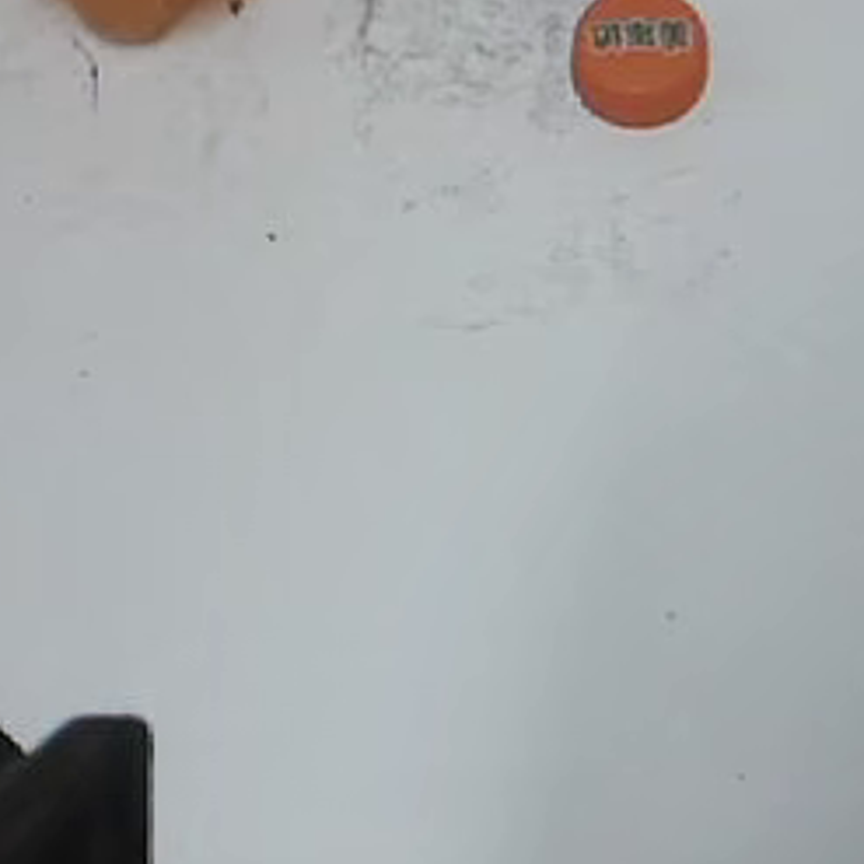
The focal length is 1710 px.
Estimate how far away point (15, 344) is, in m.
0.33
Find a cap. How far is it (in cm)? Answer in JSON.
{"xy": [641, 57], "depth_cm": 34.9}
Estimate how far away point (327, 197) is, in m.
0.35
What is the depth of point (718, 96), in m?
0.36
